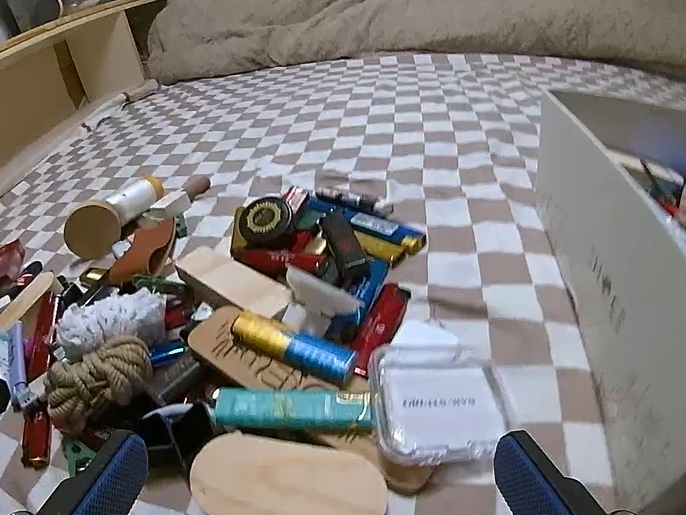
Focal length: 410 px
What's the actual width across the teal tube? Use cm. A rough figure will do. I'd put it at 2 centimeters.
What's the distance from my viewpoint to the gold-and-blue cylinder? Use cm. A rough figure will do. The gold-and-blue cylinder sits about 23 centimeters away.
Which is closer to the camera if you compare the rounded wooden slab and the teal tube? It looks like the rounded wooden slab is nearer.
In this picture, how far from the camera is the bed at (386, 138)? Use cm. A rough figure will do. It's about 49 centimeters away.
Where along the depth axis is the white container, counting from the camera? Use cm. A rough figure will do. I'd say 14 centimeters.
